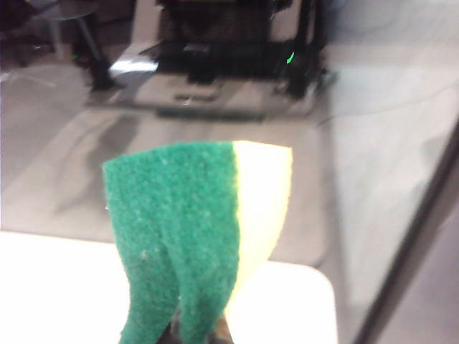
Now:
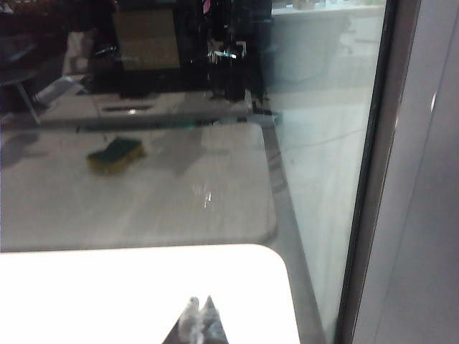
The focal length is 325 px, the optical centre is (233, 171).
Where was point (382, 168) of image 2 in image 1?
[424, 250]
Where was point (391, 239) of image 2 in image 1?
[420, 295]
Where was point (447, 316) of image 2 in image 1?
out of view
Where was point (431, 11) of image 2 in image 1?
out of view
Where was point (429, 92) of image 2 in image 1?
out of view
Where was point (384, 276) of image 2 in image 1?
[408, 316]
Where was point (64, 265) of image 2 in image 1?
hidden
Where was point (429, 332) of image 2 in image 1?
out of view
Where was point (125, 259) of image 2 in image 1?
hidden
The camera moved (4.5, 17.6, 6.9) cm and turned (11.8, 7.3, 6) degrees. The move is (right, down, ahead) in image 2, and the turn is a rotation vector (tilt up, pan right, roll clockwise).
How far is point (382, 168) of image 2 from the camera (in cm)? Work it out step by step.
In image 1: (424, 250)
Lens distortion: small
With the camera's turn undone = (424, 250) rotated by (-11.8, -7.3, -6) degrees = (393, 299)
Disparity in y = 299 - 168 = 131 px
Pixels from centre = 299 - 171 = 128 px
Depth = (focal length * move down - pixels from centre * move ahead) / disparity = (325 * 17.6 - 128 * 6.9) / 131 = (5720 - 883.2) / 131 = 4836.8 / 131 = 36.9 cm
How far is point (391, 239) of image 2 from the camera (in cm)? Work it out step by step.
In image 1: (420, 295)
Lens distortion: small
With the camera's turn undone = (420, 295) rotated by (-11.8, -7.3, -6) degrees = (399, 348)
Disparity in y = 348 - 239 = 109 px
Pixels from centre = 348 - 171 = 177 px
Depth = (focal length * move down - pixels from centre * move ahead) / disparity = (325 * 17.6 - 177 * 6.9) / 109 = (5720 - 1221.3) / 109 = 4498.7 / 109 = 41.3 cm
